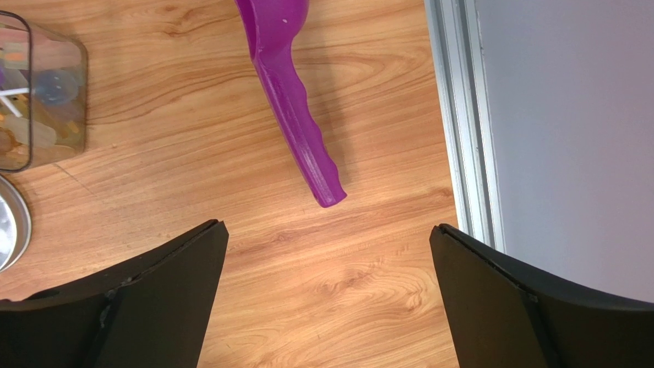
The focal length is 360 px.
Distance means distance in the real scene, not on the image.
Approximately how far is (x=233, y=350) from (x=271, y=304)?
0.167 feet

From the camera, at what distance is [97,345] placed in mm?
68

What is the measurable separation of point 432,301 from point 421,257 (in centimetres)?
4.6

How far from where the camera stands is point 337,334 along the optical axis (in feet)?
1.01

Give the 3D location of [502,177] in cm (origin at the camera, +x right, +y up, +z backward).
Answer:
(16.2, 0.6, -32.4)

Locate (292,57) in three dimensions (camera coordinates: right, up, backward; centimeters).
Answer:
(-2.5, 9.0, -25.4)

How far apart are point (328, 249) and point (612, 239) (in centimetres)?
20.3

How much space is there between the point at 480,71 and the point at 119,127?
0.939 feet

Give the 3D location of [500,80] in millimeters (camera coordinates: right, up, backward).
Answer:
(147, 88, -297)

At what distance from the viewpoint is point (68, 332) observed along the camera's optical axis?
61 millimetres

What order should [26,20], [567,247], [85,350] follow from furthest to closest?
1. [567,247]
2. [26,20]
3. [85,350]

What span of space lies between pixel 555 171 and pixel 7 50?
1.251 ft

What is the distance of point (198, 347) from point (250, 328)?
7.38 inches

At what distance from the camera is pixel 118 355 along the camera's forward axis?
0.07m

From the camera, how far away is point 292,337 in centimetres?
30.2

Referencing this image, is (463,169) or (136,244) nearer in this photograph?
(136,244)

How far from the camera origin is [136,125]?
0.25m

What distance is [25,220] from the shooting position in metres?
0.24

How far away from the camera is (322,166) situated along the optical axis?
0.25 metres

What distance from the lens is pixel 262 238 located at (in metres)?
0.28

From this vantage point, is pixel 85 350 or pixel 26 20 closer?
pixel 85 350

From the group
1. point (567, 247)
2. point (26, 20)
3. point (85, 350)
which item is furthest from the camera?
point (567, 247)

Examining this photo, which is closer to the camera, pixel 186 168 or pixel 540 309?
pixel 540 309
